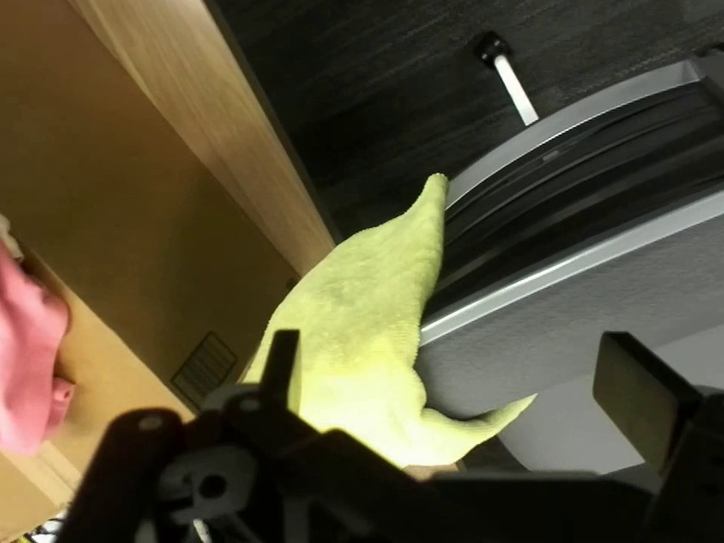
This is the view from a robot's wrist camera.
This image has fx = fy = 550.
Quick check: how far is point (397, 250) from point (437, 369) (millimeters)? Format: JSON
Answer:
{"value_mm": 98}
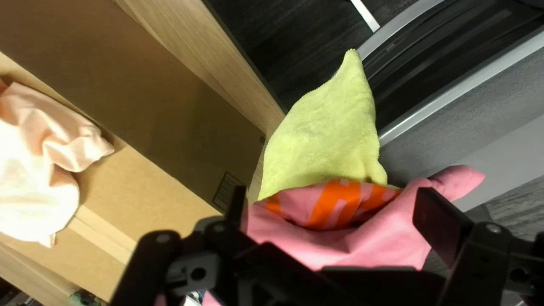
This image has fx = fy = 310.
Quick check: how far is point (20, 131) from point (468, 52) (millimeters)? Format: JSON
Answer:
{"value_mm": 660}
